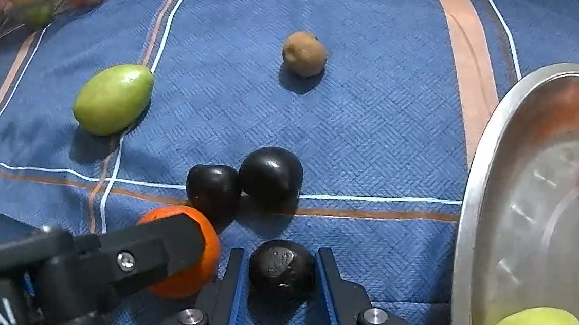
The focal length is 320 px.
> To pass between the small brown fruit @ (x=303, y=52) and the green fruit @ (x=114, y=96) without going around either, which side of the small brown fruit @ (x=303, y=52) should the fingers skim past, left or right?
left
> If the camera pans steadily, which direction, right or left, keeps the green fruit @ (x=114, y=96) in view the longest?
left
